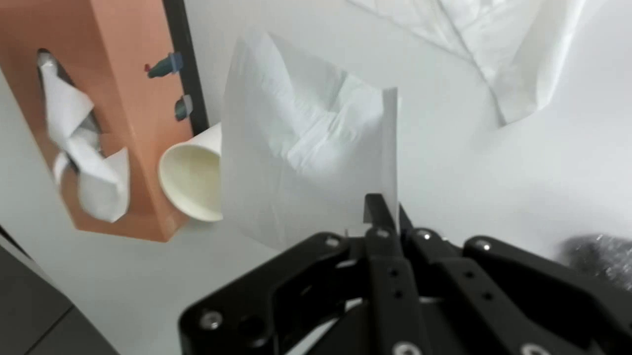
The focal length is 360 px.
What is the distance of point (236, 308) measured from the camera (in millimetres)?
90

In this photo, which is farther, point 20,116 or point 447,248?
point 20,116

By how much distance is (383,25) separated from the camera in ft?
1.116

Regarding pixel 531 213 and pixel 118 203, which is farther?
pixel 531 213

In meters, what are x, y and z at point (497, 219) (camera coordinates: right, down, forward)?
(0.209, 0.047, 0.422)

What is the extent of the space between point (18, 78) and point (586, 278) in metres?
0.417

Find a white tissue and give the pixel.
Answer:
(306, 148)

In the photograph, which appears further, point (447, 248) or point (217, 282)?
point (217, 282)

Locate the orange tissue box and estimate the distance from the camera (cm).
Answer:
(126, 73), 30.4 cm

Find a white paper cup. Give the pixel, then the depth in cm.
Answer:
(190, 179), 38.2 cm

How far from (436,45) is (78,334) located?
1433mm

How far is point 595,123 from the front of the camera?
343mm

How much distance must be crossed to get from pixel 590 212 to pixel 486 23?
23.7cm

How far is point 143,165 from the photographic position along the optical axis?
1.106ft

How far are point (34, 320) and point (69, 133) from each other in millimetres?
1197

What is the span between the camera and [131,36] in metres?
0.306

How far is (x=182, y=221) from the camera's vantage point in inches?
16.10

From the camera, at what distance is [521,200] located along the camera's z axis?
0.402 m

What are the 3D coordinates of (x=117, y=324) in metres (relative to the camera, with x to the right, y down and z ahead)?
(-0.414, 0.300, 0.749)

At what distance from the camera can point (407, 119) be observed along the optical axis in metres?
0.383
